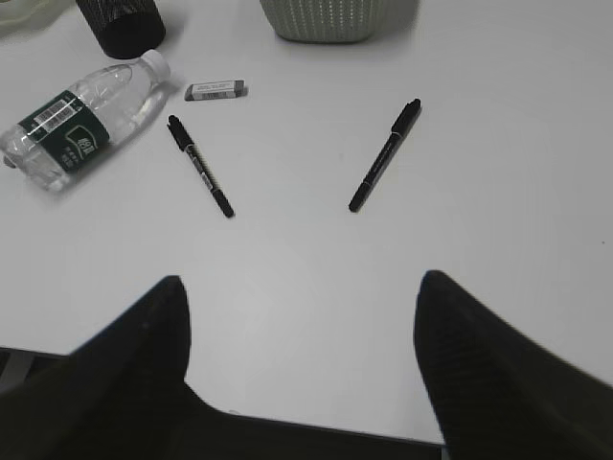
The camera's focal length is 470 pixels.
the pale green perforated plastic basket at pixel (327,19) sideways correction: 32 millimeters right
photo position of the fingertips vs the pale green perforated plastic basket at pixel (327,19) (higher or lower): lower
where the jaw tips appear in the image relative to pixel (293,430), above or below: above
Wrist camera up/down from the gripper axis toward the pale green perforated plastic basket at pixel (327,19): up
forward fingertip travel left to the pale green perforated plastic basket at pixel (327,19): 421 millimeters
